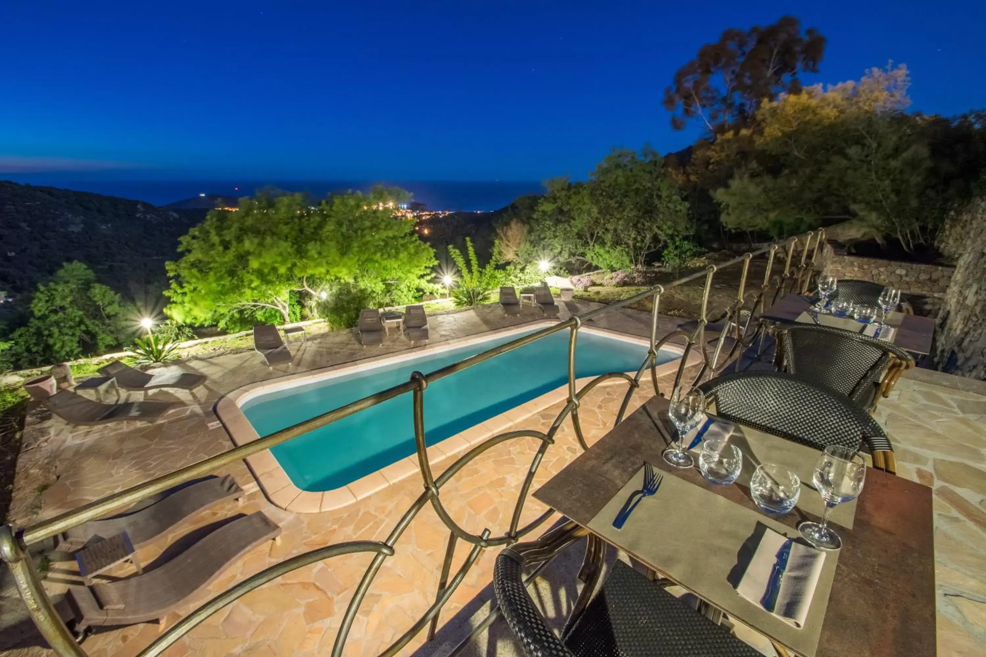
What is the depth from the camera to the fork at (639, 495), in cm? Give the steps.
Edges: (653, 466), (617, 529)
Real size across the line of sight: about 25.1 cm
Size in pixels = sqrt((653 - 617)^2 + (529 - 466)^2) = 73 px
Focal length: about 420 px
Depth = focal length * real size / size in pixels = 420 * 25.1 / 73 = 144.4 cm
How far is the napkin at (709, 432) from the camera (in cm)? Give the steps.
Edges: (685, 439), (734, 426)
Real size across the line of sight: about 21.4 cm
Size in pixels = sqrt((734 - 685)^2 + (439 - 426)^2) = 51 px
Depth = focal length * real size / size in pixels = 420 * 21.4 / 51 = 176.2 cm
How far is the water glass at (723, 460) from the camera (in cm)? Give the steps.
Edges: (718, 440), (718, 485)
Real size across the line of sight: about 16.4 cm
Size in pixels = 485 - 440 = 45 px
Depth = focal length * real size / size in pixels = 420 * 16.4 / 45 = 153.1 cm
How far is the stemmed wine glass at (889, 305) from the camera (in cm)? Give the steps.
Edges: (898, 289), (880, 327)
Real size across the line of sight: about 34.6 cm
Size in pixels = sqrt((898 - 880)^2 + (327 - 289)^2) = 42 px
Depth = focal length * real size / size in pixels = 420 * 34.6 / 42 = 346.0 cm
